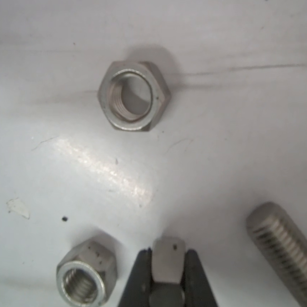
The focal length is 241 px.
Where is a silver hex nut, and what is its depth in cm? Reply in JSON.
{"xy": [166, 270], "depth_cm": 8.6}
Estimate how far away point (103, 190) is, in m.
0.108
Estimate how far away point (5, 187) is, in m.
0.118
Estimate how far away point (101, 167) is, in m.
0.106
